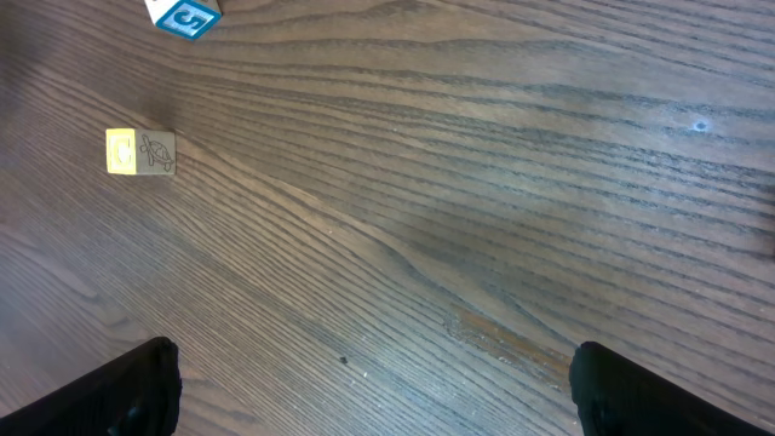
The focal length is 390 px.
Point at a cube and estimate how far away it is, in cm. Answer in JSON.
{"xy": [141, 149], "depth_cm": 25.6}
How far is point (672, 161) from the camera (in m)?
0.16
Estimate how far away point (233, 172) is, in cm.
26.0
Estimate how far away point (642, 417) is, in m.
0.07
